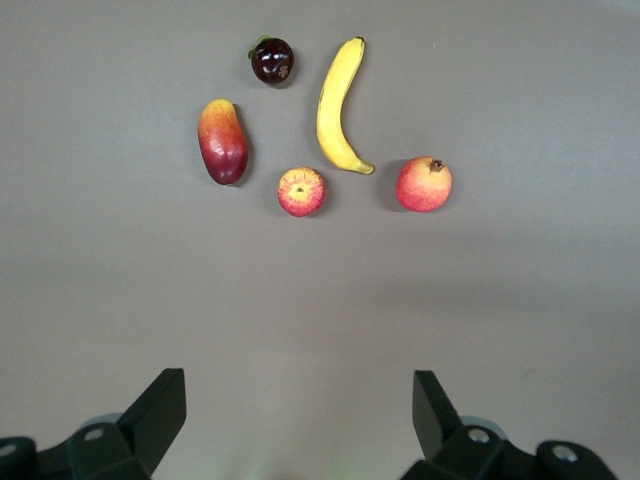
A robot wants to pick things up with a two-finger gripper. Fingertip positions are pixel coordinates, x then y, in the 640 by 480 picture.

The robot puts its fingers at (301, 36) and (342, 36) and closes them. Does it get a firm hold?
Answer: No

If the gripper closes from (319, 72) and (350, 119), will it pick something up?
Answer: Yes

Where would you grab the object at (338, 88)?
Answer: [[310, 115], [349, 110]]

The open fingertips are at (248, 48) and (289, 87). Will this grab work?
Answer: Yes

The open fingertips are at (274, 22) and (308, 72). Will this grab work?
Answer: No

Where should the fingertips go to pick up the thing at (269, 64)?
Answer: [[249, 78], [297, 47]]

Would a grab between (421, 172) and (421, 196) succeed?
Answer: No

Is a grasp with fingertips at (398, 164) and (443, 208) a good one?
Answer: Yes

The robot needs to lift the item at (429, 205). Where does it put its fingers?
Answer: [[418, 215], [426, 152]]

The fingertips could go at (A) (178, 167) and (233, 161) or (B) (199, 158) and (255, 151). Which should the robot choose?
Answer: B

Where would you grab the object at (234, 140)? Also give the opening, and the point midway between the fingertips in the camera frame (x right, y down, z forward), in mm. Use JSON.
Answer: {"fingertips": [[198, 152], [252, 136]], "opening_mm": 85, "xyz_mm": [-146, -148, 574]}

